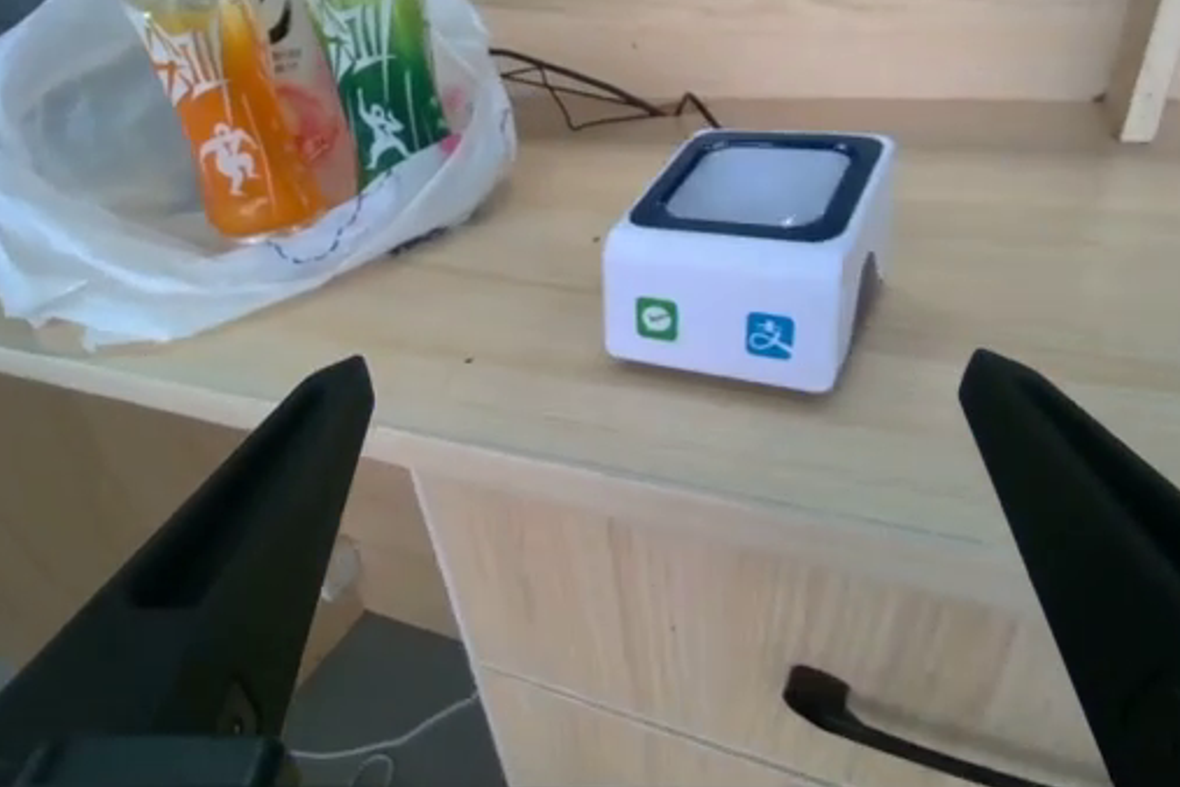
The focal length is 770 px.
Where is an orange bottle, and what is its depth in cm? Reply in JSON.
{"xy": [203, 36], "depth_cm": 40.9}
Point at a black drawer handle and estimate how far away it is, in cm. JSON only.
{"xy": [818, 690], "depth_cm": 30.2}
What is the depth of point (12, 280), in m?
0.409
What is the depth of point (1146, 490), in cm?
9.2
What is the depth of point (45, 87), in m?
0.457
